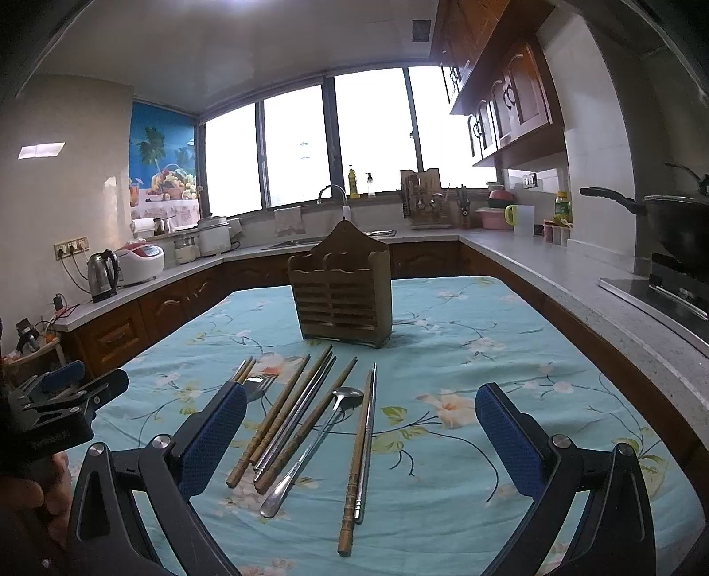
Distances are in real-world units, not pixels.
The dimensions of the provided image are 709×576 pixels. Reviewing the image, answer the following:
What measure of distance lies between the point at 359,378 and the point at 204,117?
2923 mm

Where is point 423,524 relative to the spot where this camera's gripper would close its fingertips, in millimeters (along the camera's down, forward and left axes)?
(113, 8, -42)

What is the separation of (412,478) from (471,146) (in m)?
2.06

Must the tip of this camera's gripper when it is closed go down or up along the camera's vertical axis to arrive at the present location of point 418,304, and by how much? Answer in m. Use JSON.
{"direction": "up", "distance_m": 0.036}

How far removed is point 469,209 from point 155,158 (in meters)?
2.42

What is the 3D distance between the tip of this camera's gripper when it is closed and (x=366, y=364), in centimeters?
23.1

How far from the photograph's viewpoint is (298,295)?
1.416 ft

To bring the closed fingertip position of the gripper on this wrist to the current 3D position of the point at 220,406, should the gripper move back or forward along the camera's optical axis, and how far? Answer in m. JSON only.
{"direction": "back", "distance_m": 0.048}

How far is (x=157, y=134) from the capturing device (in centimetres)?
143.5

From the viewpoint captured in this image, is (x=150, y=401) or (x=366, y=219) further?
(x=366, y=219)

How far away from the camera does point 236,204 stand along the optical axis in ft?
7.17

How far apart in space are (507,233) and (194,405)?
60.04 inches

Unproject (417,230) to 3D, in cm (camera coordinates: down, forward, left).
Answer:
(-49.1, 174.2, -37.7)

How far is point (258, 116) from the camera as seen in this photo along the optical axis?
6.206ft

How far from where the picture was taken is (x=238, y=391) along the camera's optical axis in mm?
95

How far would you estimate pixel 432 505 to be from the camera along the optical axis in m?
0.15

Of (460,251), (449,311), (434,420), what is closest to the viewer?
(434,420)

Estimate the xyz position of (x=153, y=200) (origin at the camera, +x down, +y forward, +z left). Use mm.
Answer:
(-808, 1557, 1614)

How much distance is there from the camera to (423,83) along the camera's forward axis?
1.65 m

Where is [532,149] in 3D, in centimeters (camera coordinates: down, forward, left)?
(-77.7, 100.7, -86.5)

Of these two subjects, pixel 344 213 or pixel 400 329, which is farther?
pixel 344 213

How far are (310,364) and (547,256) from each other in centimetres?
73.3

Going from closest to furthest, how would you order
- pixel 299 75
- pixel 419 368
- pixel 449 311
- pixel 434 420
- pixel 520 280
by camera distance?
pixel 434 420 < pixel 419 368 < pixel 449 311 < pixel 520 280 < pixel 299 75

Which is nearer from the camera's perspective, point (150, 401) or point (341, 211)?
point (150, 401)

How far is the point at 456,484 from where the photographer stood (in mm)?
165

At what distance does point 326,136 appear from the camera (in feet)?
6.27

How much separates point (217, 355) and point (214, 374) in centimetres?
6.6
